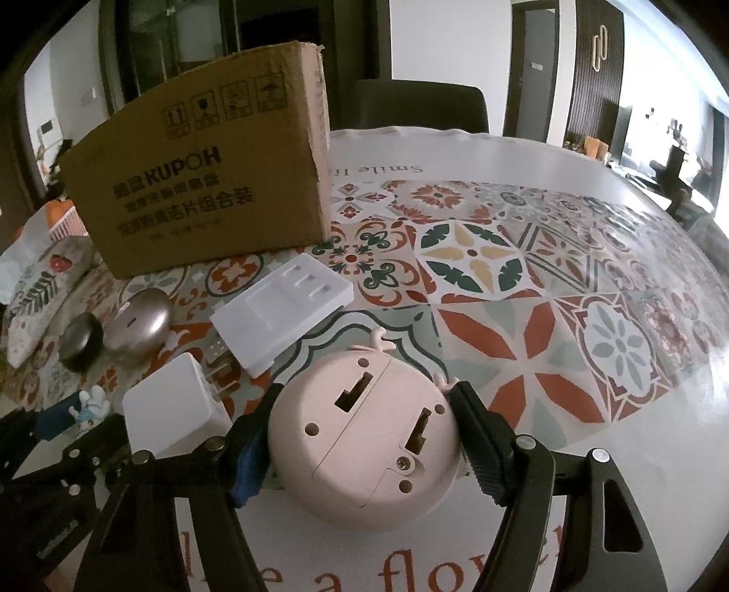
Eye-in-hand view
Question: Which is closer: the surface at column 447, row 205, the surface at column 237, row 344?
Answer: the surface at column 237, row 344

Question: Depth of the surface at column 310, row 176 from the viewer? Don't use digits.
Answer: sixteen centimetres

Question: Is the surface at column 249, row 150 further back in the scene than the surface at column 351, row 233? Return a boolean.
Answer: false

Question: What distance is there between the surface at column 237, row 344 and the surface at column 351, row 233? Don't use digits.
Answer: thirteen centimetres

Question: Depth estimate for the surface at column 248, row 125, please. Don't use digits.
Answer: thirteen centimetres

